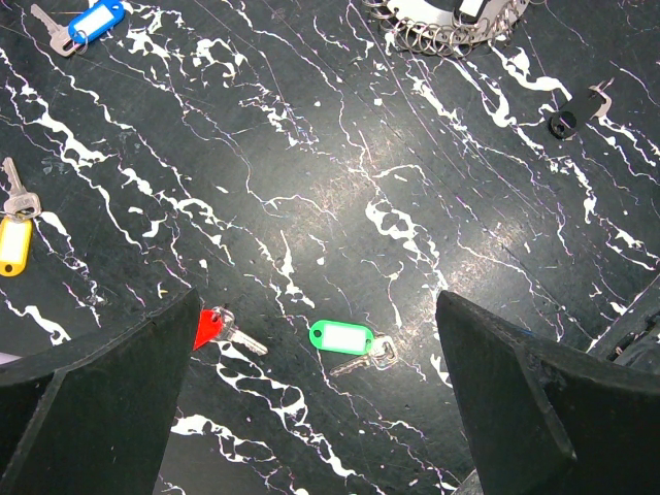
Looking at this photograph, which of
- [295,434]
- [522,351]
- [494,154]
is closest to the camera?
[522,351]

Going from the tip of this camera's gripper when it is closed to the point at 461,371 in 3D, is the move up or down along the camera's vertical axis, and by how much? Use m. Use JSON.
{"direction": "down", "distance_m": 0.019}

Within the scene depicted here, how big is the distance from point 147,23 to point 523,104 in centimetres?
31.4

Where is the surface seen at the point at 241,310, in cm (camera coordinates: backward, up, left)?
(-31.0, -4.6, 6.2)

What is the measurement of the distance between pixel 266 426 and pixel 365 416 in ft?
0.247

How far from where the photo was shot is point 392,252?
0.316m

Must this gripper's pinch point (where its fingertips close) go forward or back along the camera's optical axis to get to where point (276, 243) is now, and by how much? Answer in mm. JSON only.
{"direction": "forward", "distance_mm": 165}

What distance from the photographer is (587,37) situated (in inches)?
13.12

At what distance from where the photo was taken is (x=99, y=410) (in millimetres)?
86

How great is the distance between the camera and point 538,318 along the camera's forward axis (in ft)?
1.032

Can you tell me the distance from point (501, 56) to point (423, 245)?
0.565 feet

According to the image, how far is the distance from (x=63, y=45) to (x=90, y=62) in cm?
2.4

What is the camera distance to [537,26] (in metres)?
0.333

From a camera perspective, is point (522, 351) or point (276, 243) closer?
point (522, 351)

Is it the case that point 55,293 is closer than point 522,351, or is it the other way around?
point 522,351

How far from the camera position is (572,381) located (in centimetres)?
7.0

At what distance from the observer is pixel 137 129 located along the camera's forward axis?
32.0 centimetres

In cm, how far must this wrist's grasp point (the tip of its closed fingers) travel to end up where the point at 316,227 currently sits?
17.1

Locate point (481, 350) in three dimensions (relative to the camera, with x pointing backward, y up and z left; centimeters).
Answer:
(-10.9, -2.7, -4.3)

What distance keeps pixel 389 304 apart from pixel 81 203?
0.830ft

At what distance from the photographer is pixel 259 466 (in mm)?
301

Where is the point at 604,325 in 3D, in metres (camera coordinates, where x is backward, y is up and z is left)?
(-0.315, -0.059, -0.223)

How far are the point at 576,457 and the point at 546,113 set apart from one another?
33.0 centimetres

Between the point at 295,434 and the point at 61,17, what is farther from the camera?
the point at 61,17

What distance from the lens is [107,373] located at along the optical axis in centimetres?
8.9

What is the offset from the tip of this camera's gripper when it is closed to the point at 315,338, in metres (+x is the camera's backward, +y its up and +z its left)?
(-0.158, -0.049, 0.004)

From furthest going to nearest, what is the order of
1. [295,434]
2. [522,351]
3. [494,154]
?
[494,154], [295,434], [522,351]
